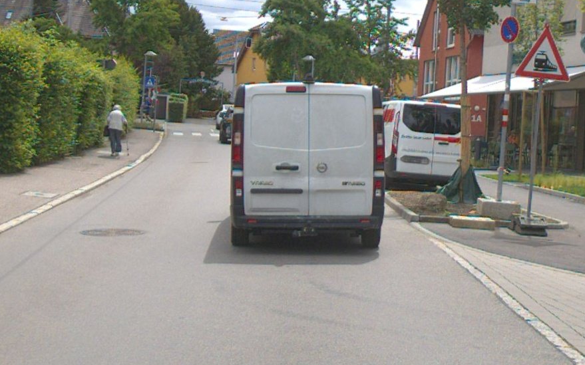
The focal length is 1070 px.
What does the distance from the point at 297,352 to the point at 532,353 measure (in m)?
1.63

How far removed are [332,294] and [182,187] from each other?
43.1ft

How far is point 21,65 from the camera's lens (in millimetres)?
21523

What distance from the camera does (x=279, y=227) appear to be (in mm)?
12223

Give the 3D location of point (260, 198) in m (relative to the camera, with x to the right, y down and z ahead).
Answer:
(-0.36, 0.17, 12.30)

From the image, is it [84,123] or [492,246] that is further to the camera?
[84,123]

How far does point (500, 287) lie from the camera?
33.4ft

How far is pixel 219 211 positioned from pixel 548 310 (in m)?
8.92

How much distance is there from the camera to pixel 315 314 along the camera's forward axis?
8.85m

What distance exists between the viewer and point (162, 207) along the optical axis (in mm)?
17917

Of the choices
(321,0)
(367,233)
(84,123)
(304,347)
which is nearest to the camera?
(304,347)

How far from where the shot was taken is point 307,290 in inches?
395

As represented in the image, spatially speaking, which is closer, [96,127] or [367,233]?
[367,233]

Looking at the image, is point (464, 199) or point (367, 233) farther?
point (464, 199)

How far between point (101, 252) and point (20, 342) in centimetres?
482

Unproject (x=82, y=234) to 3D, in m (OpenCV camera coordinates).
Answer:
(-2.72, 0.64, 14.15)

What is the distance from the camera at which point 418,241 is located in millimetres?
14077

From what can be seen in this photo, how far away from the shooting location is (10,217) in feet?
50.9

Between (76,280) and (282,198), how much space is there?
2.74 metres

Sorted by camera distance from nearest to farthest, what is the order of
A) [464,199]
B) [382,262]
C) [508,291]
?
1. [508,291]
2. [382,262]
3. [464,199]

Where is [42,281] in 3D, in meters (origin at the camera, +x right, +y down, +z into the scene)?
(-2.40, 0.90, 10.49)

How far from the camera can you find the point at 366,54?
7490 cm

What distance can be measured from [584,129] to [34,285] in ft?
93.7
